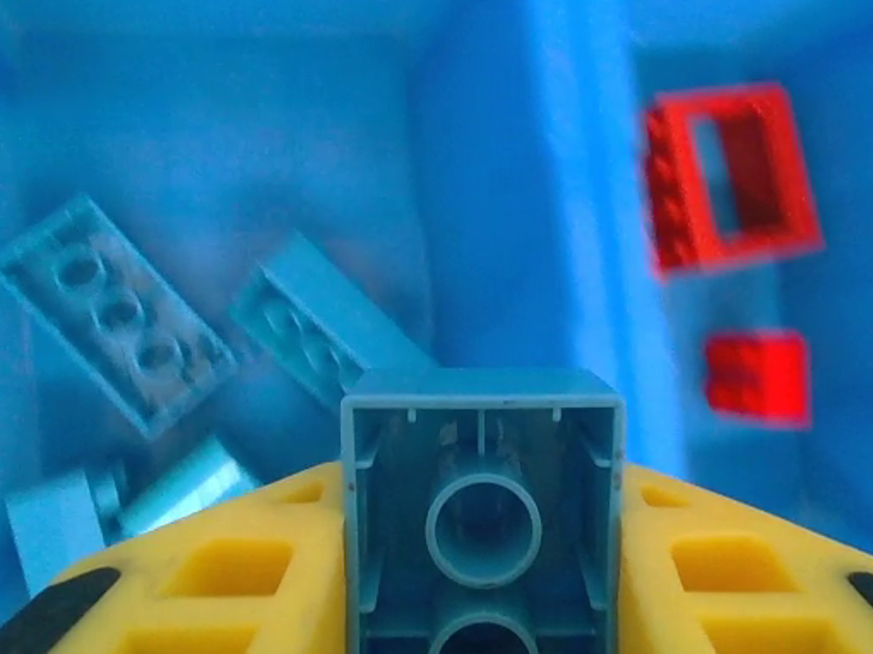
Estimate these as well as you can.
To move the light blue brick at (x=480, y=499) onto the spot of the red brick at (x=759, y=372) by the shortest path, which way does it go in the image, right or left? right
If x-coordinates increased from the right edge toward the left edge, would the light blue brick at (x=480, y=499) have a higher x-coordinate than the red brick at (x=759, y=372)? yes
